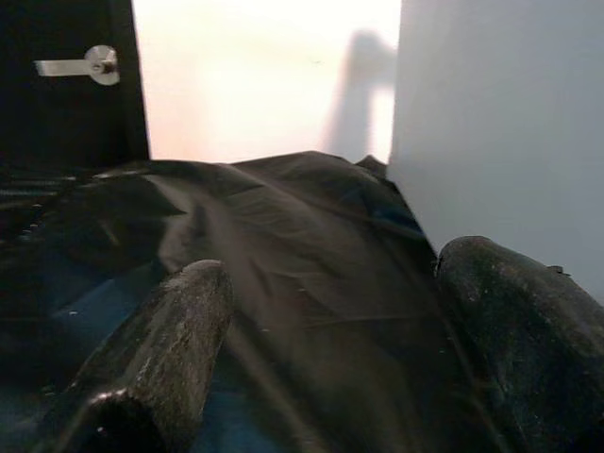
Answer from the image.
Prompt: Pixel column 250, row 170 vs pixel column 266, row 271: is the first one nearer the camera? Reply YES or NO.
Response: NO

Prompt: Distance of the silver lever handle near column 80, row 65 from the lens?
Response: Approx. 0.629 metres

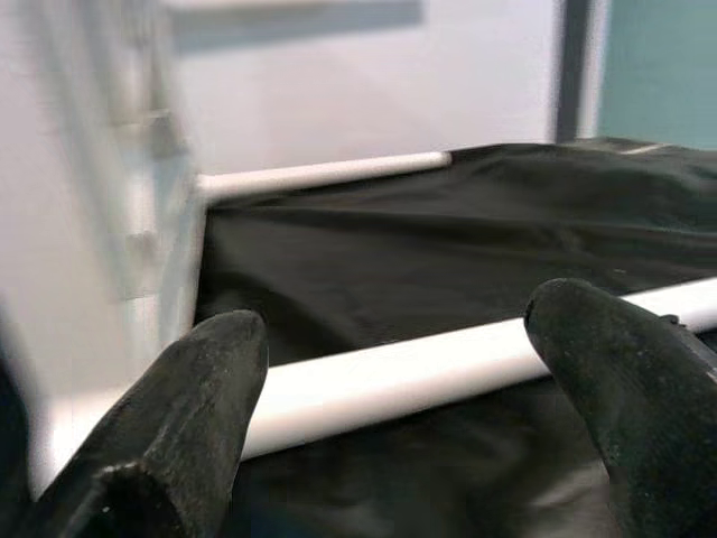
Prompt: The leg near column 381, row 376 vs pixel column 677, row 488: is the first one nearer the camera? Reply YES or NO.
Response: NO

Prompt: Distance of pixel column 364, row 183 from the lens?
Response: Approx. 0.714 metres

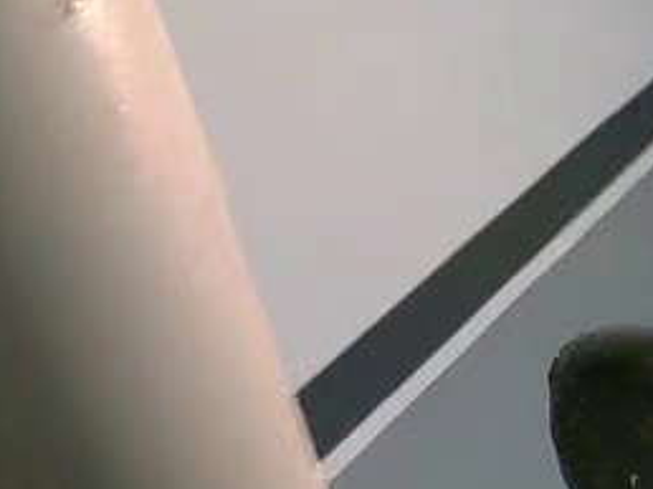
Prompt: Distance of pixel column 120, row 335 from the lens?
Response: Approx. 0.066 metres

